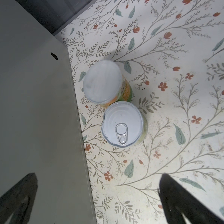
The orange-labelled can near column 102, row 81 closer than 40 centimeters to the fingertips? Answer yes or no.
yes

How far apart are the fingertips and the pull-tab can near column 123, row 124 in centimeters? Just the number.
13.0

